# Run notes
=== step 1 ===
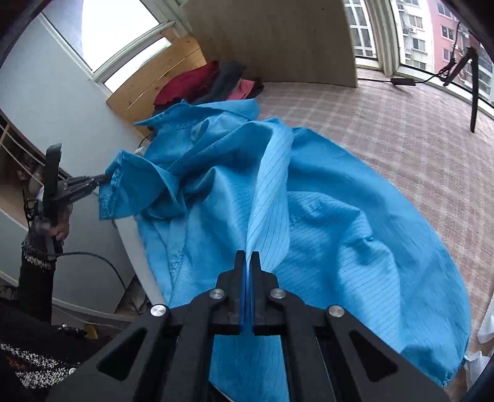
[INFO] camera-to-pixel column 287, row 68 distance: 16.4 inches
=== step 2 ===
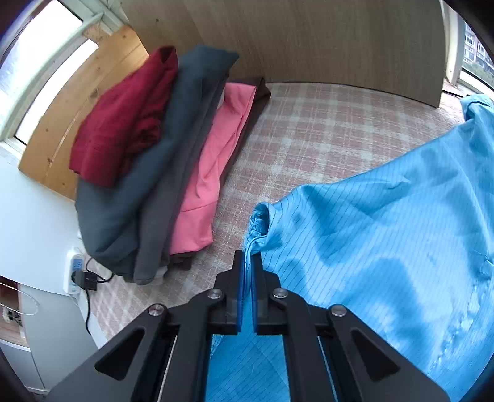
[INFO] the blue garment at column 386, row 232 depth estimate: 5.5 inches
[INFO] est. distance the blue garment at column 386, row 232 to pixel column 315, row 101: 8.5 inches
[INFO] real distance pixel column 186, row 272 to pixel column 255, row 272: 6.5 inches
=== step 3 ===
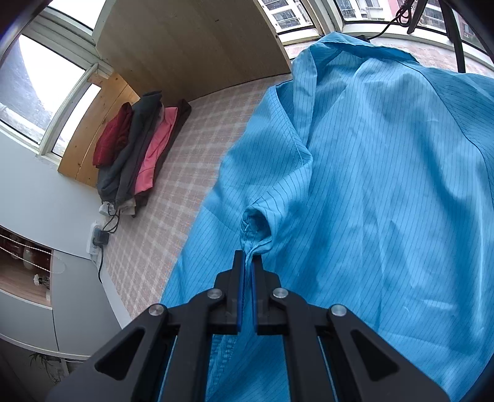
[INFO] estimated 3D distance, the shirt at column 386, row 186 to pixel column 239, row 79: 13.5 inches
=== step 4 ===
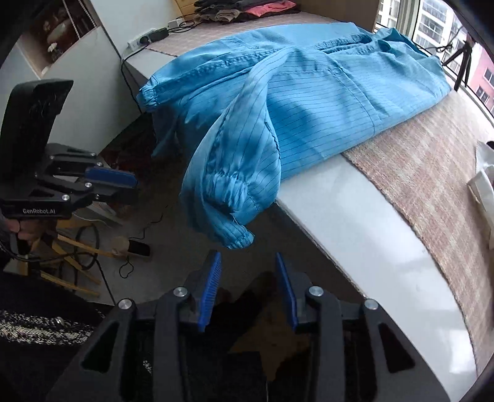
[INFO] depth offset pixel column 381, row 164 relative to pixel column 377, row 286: 1.2 inches
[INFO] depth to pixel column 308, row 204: 4.9 inches
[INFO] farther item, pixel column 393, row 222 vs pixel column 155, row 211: pixel column 155, row 211
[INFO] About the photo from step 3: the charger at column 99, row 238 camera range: 18.3 inches
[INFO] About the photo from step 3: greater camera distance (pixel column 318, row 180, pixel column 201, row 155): pixel column 201, row 155
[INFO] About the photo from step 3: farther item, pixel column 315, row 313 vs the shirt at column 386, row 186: the shirt at column 386, row 186
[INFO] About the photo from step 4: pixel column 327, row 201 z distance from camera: 4.9 inches
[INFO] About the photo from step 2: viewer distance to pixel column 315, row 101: 9.8 inches
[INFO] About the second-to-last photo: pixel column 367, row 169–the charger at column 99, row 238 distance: 26.7 inches
